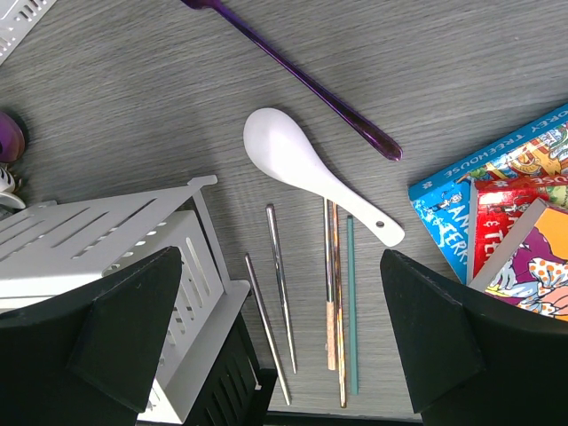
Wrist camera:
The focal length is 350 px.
Is the surface at (38, 390) in excess of 100 millimeters from the lens? -> No
Distance of the surface at (374, 190) from the lens? Reply in plain English. -> The surface at (374, 190) sits about 245 millimeters away.
How far from the camera would you say the surface at (336, 86) is? Reply in plain English. -> Maybe 220 millimeters.
